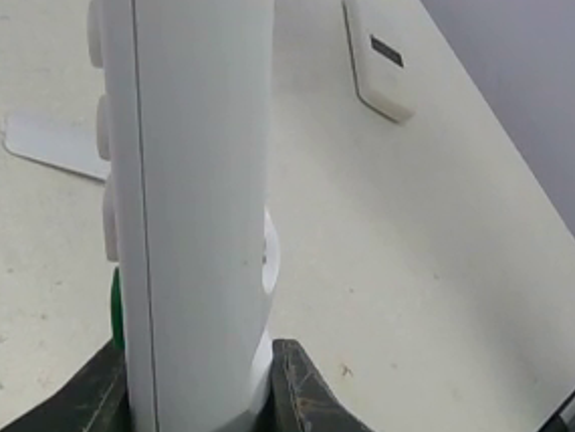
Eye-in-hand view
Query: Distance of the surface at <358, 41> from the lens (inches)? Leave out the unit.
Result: 26.2
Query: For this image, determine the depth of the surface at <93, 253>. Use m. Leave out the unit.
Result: 0.376
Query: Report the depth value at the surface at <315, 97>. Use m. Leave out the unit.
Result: 0.590
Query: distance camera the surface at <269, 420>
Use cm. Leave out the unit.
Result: 11.6
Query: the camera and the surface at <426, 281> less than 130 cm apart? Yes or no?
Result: yes
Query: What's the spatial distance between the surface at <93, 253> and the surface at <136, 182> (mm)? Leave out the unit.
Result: 300
